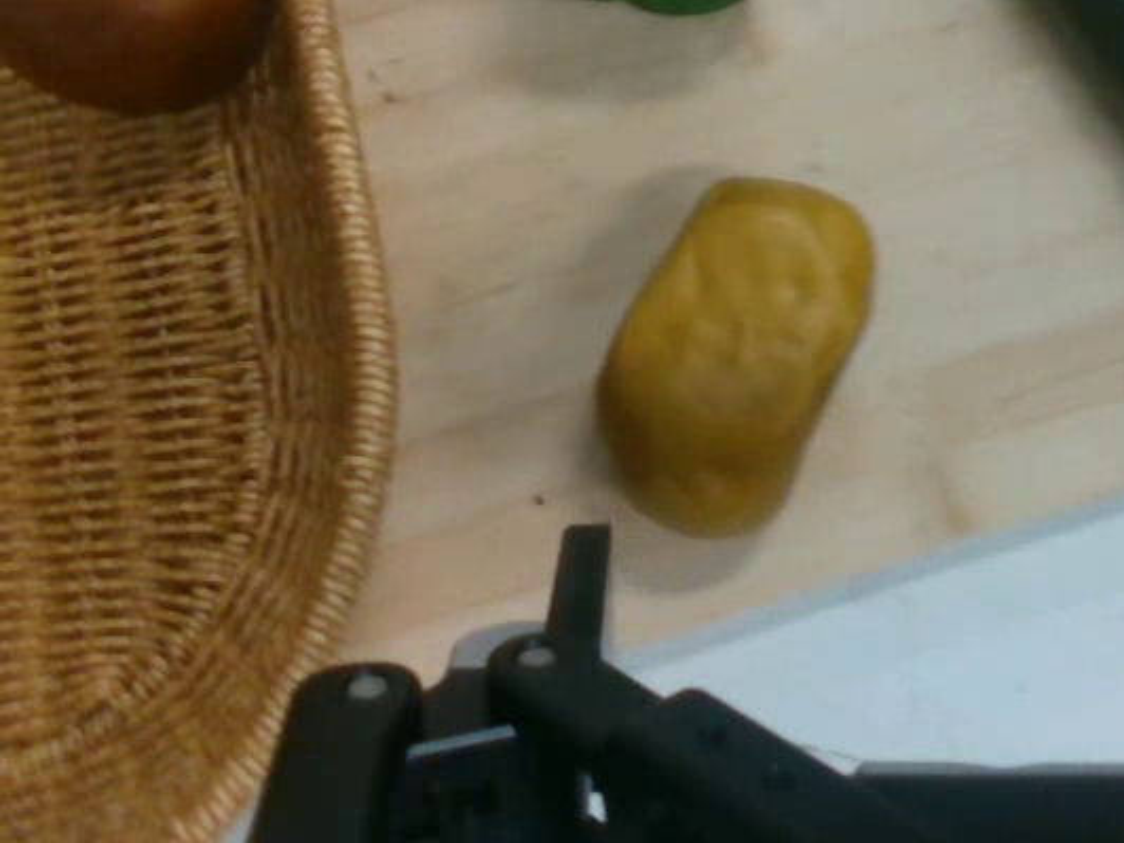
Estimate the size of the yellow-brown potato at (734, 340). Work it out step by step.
Actual span ≈ 8.8 cm
Edges: (655, 517), (805, 186)
Span in pixels = sqrt((805 - 655)^2 + (517 - 186)^2) = 363 px
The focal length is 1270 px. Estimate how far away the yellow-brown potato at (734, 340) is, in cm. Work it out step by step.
Depth = focal length * actual span / span in pixels = 1270 * 8.8 / 363 = 30.8 cm
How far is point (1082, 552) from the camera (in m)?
0.351
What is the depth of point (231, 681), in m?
0.311
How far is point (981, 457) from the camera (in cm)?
33.9
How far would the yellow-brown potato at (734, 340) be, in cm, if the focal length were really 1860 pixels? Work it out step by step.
Depth = focal length * actual span / span in pixels = 1860 * 8.8 / 363 = 45.1 cm
